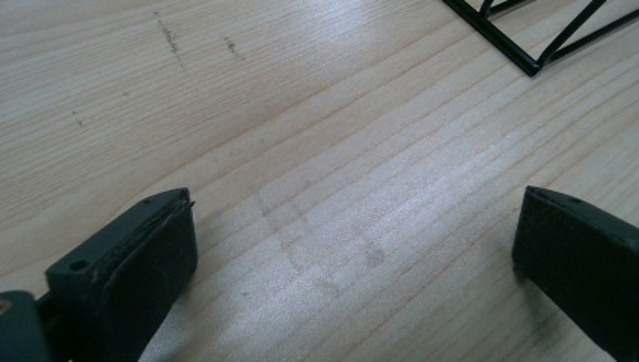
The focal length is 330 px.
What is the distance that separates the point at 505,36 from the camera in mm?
131

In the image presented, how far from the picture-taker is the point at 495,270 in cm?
9.3

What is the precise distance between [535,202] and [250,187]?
7.9cm

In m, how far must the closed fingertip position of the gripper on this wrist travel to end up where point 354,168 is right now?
0.011

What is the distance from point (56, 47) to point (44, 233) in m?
0.083

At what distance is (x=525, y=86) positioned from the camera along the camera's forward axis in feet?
0.402

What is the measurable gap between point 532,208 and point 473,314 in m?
0.033

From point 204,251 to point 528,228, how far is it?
8.8 centimetres

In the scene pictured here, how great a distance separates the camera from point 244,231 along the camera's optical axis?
0.327 feet

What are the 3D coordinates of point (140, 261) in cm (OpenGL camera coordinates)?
(-3.4, -1.6, -6.2)

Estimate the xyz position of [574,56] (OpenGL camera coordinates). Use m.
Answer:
(0.102, 0.049, -0.129)

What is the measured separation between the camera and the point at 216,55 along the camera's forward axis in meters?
0.132

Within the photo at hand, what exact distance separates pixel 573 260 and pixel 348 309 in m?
0.053

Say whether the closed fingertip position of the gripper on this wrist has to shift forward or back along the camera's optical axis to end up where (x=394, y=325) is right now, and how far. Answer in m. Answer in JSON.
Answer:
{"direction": "back", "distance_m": 0.025}

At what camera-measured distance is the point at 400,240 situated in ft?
0.320

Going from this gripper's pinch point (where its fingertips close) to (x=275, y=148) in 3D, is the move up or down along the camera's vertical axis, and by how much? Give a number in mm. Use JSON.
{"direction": "up", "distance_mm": 18}

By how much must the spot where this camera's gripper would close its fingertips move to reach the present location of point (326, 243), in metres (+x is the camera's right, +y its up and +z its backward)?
(-0.008, -0.012, 0.015)

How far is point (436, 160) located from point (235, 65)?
8.4cm

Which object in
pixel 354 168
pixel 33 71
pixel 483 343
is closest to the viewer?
pixel 483 343

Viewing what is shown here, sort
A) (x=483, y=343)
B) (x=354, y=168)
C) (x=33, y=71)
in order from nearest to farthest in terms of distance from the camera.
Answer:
(x=483, y=343)
(x=354, y=168)
(x=33, y=71)

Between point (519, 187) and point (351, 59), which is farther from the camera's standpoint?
point (351, 59)

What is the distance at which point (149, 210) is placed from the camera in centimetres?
7.0

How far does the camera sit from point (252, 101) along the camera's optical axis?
12.1cm

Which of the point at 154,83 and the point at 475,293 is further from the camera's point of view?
the point at 154,83

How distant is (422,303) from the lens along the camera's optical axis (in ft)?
0.295

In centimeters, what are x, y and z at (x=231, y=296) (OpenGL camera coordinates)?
(-2.4, -3.3, -9.1)

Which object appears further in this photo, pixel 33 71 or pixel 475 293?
pixel 33 71
